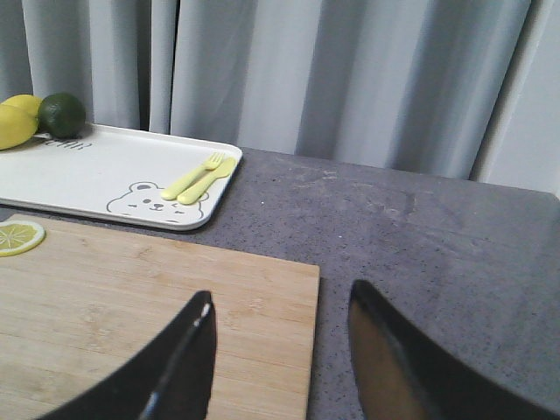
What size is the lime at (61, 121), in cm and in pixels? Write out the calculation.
Actual size ≈ 6.8 cm
Opposite edges: (61, 93), (61, 137)
Size in pixels = 137 − 93 = 44 px
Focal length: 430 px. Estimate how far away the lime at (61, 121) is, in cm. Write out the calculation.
Distance = focal length × actual size ÷ size in pixels = 430 × 6.8 ÷ 44 = 66.5 cm
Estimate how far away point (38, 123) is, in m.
0.645
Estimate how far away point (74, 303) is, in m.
0.352
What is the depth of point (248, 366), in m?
0.314
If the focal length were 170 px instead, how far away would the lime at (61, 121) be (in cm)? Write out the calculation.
Distance = focal length × actual size ÷ size in pixels = 170 × 6.8 ÷ 44 = 26.3 cm
